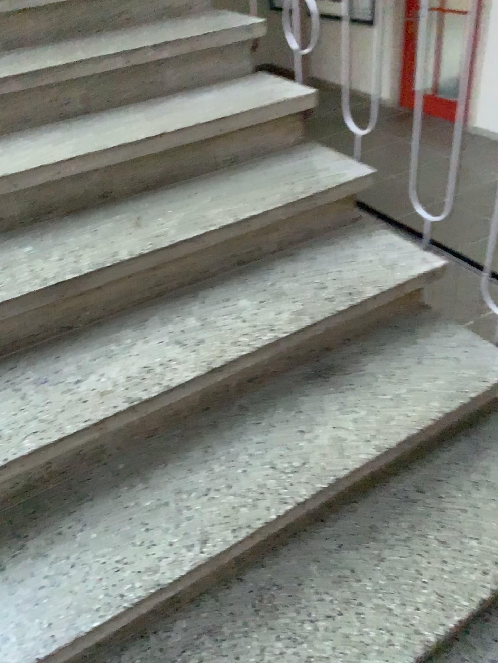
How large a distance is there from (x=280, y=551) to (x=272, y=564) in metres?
0.03

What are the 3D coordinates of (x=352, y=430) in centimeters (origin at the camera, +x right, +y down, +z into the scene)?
(24, 24, 126)

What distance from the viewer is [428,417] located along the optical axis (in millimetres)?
1268

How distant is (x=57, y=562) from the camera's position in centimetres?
107

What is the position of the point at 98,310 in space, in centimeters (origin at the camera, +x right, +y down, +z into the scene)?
(-38, -3, 139)

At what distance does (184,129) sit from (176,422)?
82 cm

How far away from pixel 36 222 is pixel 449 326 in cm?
116

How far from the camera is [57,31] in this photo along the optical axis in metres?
1.84

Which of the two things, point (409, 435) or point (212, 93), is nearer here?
point (409, 435)

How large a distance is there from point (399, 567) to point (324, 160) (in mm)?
1150

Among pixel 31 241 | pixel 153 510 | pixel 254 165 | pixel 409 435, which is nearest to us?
pixel 153 510

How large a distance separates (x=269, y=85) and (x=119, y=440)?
1.25m

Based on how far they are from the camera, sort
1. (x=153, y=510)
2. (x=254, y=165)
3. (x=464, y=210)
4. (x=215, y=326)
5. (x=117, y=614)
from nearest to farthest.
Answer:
(x=117, y=614)
(x=153, y=510)
(x=215, y=326)
(x=254, y=165)
(x=464, y=210)

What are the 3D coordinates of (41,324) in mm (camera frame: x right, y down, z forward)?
(-496, -2, 1328)

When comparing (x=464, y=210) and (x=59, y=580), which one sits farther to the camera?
(x=464, y=210)

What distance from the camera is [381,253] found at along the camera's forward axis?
1.56 meters

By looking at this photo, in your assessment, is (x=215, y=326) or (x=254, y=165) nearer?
(x=215, y=326)

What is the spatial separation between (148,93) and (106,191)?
1.38 ft

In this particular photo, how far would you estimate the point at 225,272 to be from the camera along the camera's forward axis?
5.05ft

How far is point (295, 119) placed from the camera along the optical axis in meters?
1.77

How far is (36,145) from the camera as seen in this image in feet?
5.10

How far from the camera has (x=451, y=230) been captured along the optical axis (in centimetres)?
433

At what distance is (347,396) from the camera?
1344mm
